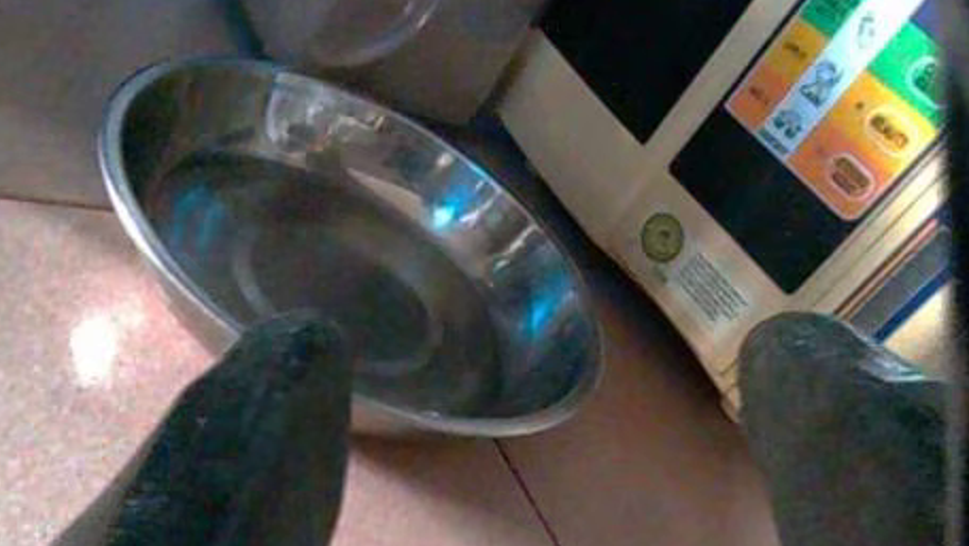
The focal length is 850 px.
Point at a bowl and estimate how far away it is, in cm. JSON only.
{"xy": [351, 245], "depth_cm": 29.5}
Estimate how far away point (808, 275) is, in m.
0.294
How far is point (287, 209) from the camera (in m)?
0.288
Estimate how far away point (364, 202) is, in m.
0.316
